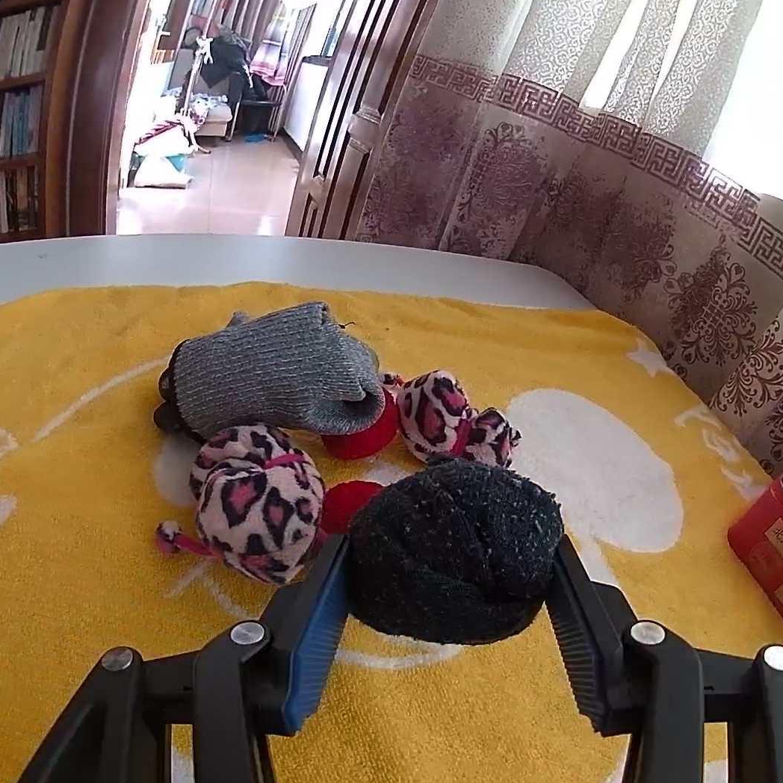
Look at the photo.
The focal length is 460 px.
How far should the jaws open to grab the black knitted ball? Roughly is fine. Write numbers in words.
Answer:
five centimetres
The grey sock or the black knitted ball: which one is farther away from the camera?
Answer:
the grey sock
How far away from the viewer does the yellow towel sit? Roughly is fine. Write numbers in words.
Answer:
twenty centimetres
